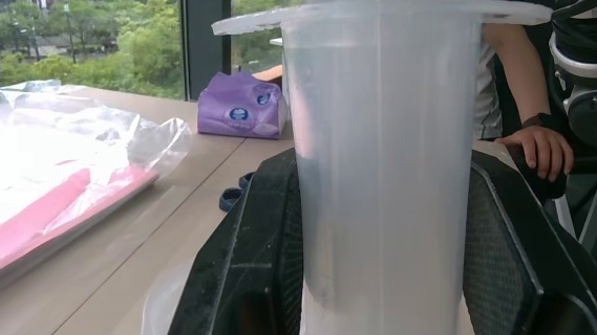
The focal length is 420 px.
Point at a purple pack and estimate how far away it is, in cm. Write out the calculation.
Location: (238, 106)
Edges: (240, 136), (245, 74)
Size in the image = sqrt((245 - 240)^2 + (136 - 74)^2) = 62 px
Physical size ≈ 8.7 cm
Depth = focal length * physical size / size in the image = 420 * 8.7 / 62 = 58.9 cm
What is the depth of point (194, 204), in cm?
42.2
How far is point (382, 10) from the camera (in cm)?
6.5
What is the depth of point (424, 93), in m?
0.07
